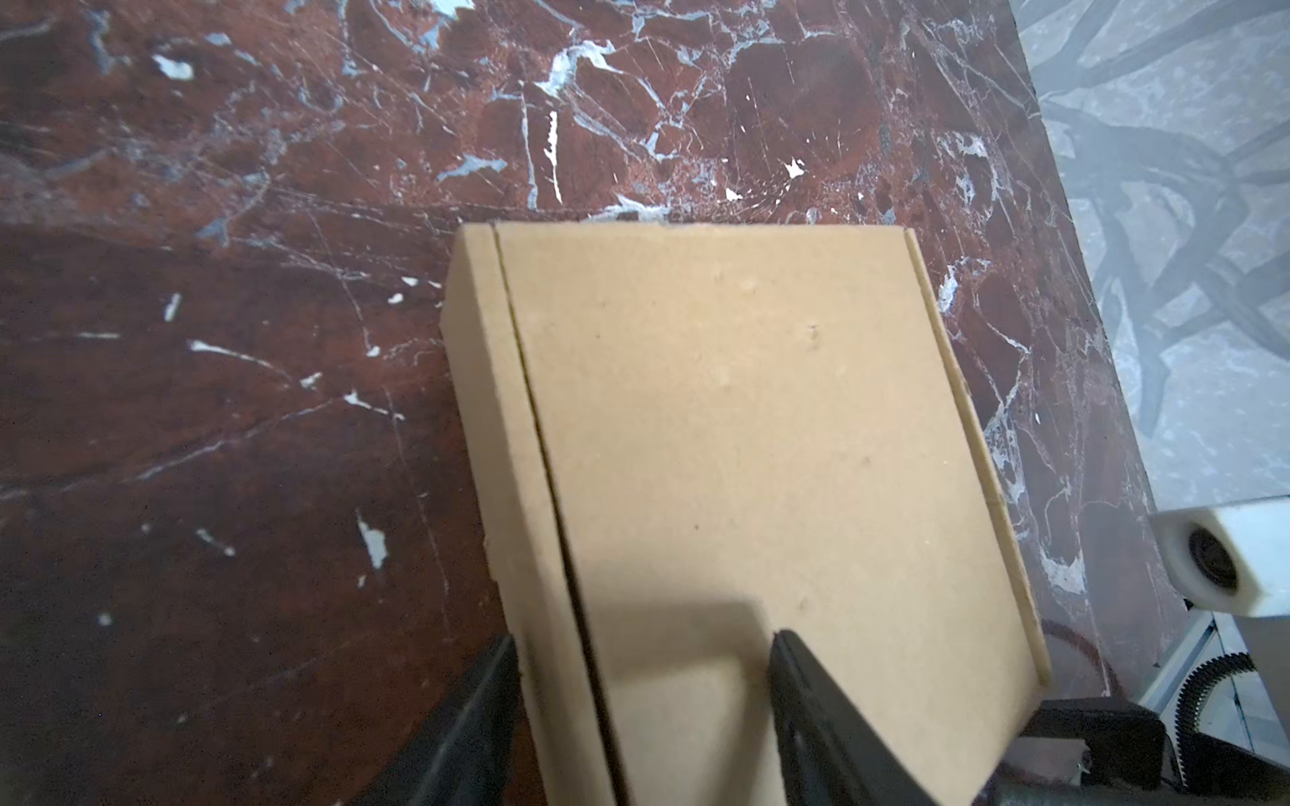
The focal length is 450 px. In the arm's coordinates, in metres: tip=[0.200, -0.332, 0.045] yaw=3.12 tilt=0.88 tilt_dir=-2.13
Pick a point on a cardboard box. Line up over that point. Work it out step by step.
Cardboard box: pixel (732, 465)
Spot straight below the gripper: (643, 656)
Offset right in the picture ≈ 0.016 m
Offset up in the picture ≈ 0.036 m
Picture right, in the arm's axes = (cos(yaw), sin(yaw)) = (cos(3.12), sin(3.12)) = (-1.000, 0.022)
Picture up, in the arm's axes = (-sin(yaw), cos(yaw)) = (-0.022, -1.000)
Move = offset right * picture right + offset up * picture up = 0.016 * (-1.000, 0.022) + 0.036 * (-0.022, -1.000) = (-0.017, -0.036) m
Target = tip + move = (0.200, -0.332) + (-0.017, -0.036) = (0.183, -0.368) m
Length of the move = sqrt((-0.017)^2 + (-0.036)^2) = 0.040 m
Lined up before moving (within 0.02 m)? 0.040 >= 0.02, so no
